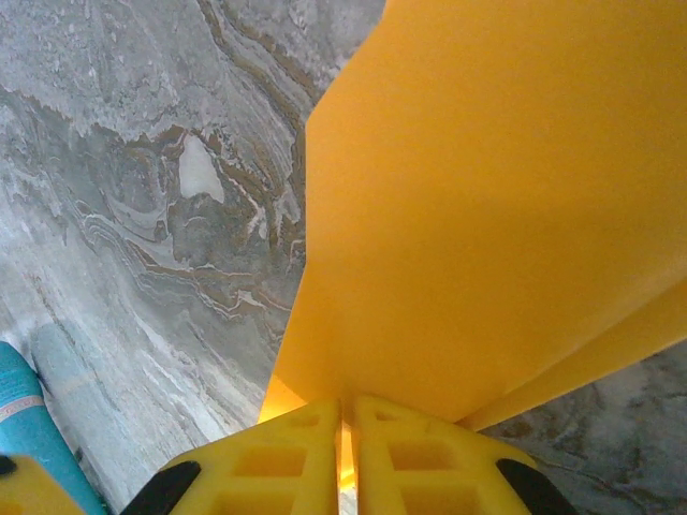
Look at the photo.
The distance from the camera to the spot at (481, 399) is 7.2 centimeters.
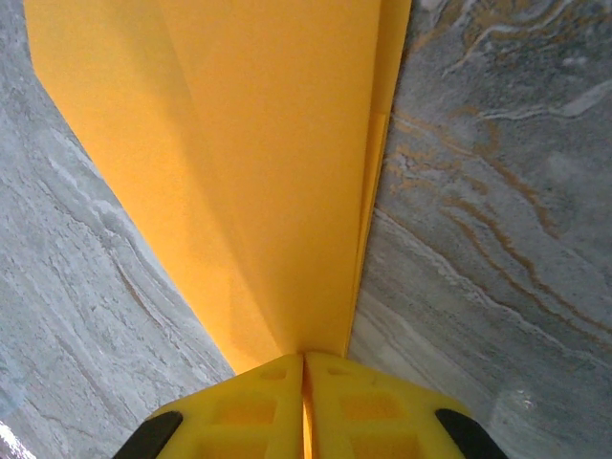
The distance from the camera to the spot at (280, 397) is 6.9 centimeters.
